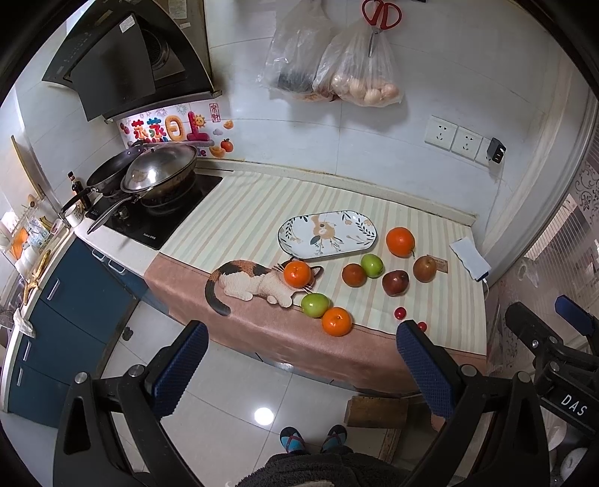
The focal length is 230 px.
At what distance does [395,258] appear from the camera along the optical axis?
1.990 ft

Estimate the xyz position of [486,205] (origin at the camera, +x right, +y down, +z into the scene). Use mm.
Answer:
(666, -173, 610)

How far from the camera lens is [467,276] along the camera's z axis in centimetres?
56.2

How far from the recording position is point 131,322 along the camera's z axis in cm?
124.3

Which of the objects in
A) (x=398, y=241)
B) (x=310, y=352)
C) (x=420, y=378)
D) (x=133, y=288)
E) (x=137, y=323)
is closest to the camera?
(x=420, y=378)

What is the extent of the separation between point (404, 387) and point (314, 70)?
2.812ft

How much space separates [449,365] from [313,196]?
74.2 centimetres

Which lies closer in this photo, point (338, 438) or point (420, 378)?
point (420, 378)

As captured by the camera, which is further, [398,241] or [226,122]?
[226,122]

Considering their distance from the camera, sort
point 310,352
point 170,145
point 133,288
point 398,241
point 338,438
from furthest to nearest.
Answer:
1. point 133,288
2. point 338,438
3. point 170,145
4. point 398,241
5. point 310,352

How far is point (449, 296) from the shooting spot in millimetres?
523

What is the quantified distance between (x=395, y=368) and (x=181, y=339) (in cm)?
47.4

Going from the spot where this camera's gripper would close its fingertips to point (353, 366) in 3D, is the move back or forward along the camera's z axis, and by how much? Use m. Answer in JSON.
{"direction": "forward", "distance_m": 0.336}

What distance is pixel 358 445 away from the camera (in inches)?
33.49

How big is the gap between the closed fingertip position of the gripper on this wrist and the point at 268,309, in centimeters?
40.7

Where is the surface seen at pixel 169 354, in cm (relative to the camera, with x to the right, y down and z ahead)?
(-5.6, 4.3, 8.0)

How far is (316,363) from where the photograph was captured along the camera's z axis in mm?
526

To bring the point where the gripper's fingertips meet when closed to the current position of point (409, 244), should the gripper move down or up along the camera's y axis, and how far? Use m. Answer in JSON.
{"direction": "up", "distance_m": 0.060}

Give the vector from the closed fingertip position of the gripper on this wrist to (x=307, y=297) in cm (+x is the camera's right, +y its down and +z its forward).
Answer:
(1.4, 5.9, 36.2)

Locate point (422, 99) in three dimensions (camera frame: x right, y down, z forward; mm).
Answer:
(338, -428, 462)

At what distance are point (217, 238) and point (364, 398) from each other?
888 millimetres

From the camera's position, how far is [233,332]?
0.557 metres

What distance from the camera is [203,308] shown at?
52.5cm

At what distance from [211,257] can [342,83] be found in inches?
22.95

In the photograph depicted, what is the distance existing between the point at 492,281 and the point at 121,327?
2.087m

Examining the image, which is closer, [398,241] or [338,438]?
[398,241]

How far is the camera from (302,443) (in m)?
0.845
